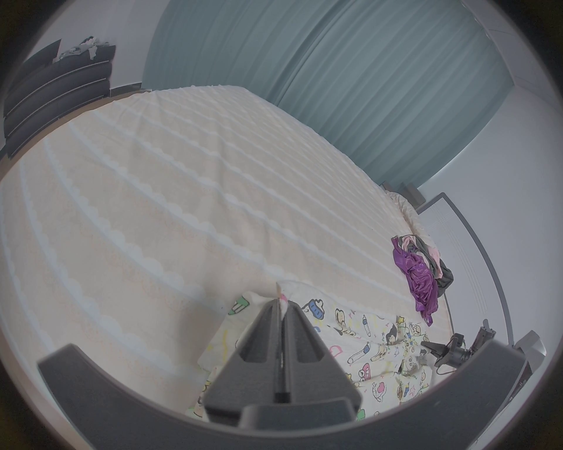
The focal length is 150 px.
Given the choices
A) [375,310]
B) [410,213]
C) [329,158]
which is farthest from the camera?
[410,213]

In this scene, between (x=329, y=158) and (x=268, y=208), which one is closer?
(x=268, y=208)

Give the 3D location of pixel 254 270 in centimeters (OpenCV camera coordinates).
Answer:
(-3.6, 6.2, 20.2)

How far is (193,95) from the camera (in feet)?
1.41

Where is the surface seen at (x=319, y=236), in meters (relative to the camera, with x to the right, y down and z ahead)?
(0.082, 0.025, 0.320)

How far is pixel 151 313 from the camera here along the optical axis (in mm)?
110

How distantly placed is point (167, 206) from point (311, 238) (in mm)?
254

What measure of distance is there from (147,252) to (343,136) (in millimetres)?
1532

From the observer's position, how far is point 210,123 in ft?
1.19

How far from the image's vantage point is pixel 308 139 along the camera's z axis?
0.74 meters

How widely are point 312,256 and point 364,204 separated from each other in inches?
19.43

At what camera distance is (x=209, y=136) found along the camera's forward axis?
32.1 centimetres

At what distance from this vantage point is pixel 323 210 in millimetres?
390

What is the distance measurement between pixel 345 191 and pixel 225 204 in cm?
49.4

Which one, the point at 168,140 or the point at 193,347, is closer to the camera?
the point at 193,347

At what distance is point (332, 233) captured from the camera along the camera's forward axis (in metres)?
0.35

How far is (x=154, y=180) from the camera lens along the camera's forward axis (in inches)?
7.40

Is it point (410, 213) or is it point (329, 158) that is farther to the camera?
point (410, 213)

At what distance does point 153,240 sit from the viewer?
0.15 metres

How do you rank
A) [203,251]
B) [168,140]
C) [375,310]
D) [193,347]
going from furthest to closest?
[375,310] > [168,140] > [203,251] > [193,347]

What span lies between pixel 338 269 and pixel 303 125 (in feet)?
3.29

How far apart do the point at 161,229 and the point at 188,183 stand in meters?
0.09

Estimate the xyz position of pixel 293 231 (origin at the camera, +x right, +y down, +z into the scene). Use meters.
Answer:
(0.024, 0.013, 0.286)
